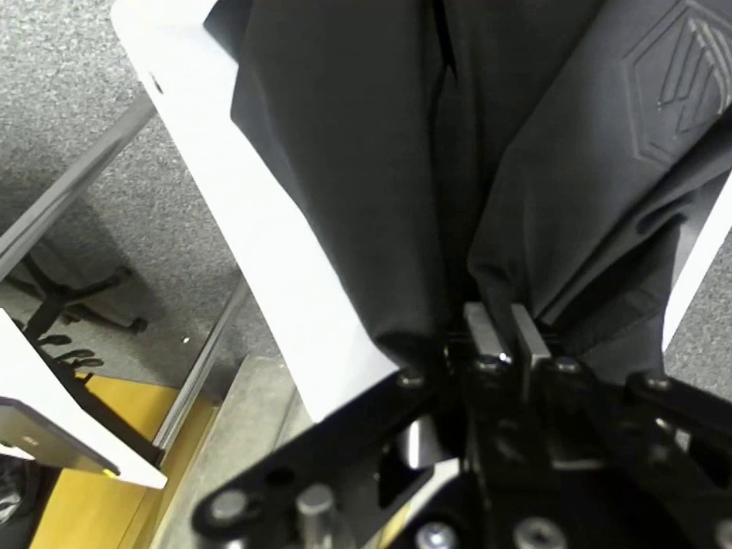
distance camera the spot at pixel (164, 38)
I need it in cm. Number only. 35
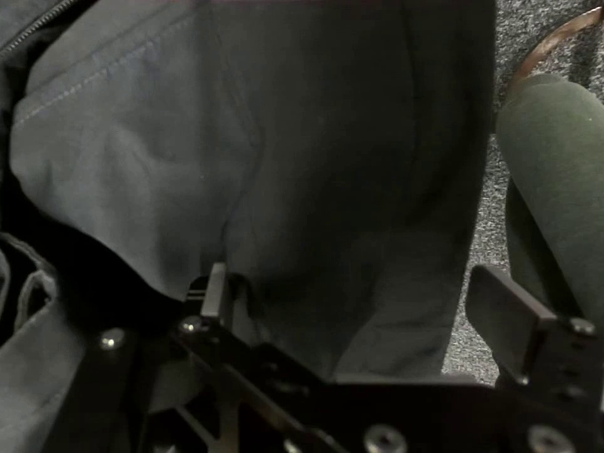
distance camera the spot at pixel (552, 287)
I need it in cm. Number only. 31
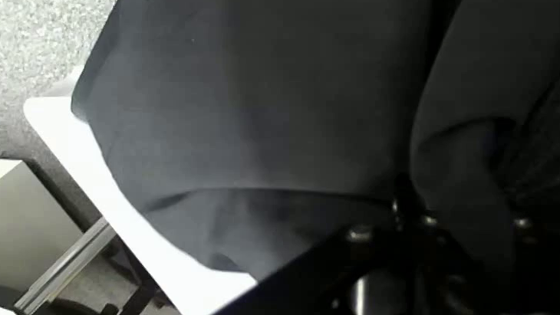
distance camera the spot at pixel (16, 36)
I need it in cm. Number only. 176
